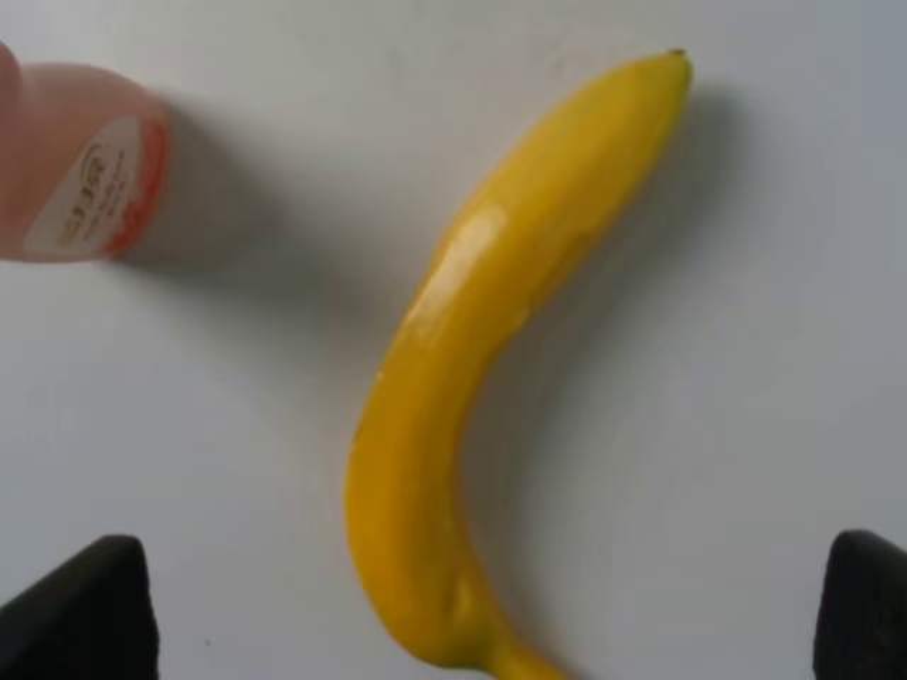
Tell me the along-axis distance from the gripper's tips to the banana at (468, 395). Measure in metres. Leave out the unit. 0.125
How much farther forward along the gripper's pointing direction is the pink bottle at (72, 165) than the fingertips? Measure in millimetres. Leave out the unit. 115
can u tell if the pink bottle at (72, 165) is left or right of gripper left
